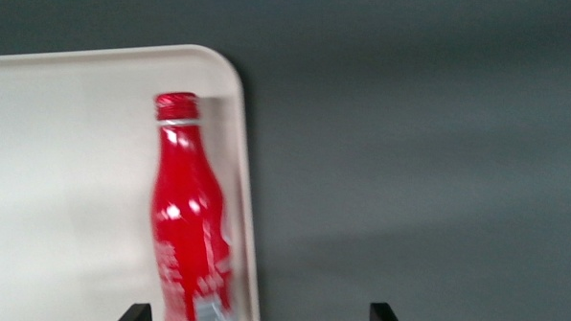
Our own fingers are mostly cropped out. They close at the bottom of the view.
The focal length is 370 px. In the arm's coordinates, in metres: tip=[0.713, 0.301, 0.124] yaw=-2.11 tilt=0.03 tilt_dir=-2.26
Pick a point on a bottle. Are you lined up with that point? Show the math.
Bottle: pixel (187, 214)
Going straight down, the gripper lands at: (262, 228)
Error right in the image ≈ -0.050 m
Error up in the image ≈ 0.020 m
Image right, in the arm's axes = (cos(yaw), sin(yaw)) = (cos(-2.11), sin(-2.11)) = (-0.513, -0.858)
Image up, in the arm's axes = (-sin(yaw), cos(yaw)) = (0.858, -0.513)
Move = error right × image right + error up × image up = -0.050 × (-0.513, -0.858) + 0.020 × (0.858, -0.513) = (0.043, 0.033) m
New position = tip + move = (0.713, 0.301) + (0.043, 0.033) = (0.756, 0.334) m
Length of the move = √(0.043² + 0.033²) = 0.054 m
Lined up (within 0.02 m)? 0.054 ≥ 0.02, so no
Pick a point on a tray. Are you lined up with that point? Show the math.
Tray: pixel (63, 147)
Going straight down, the gripper lands at: (262, 228)
Error right in the image ≈ -0.147 m
Error up in the image ≈ 0.067 m
Image right, in the arm's axes = (cos(yaw), sin(yaw)) = (cos(-2.11), sin(-2.11)) = (-0.513, -0.858)
Image up, in the arm's axes = (-sin(yaw), cos(yaw)) = (0.858, -0.513)
Move = error right × image right + error up × image up = -0.147 × (-0.513, -0.858) + 0.067 × (0.858, -0.513) = (0.133, 0.092) m
New position = tip + move = (0.713, 0.301) + (0.133, 0.092) = (0.846, 0.393) m
Length of the move = √(0.133² + 0.092²) = 0.162 m
Lined up (within 0.02 m)? 0.162 ≥ 0.02, so no
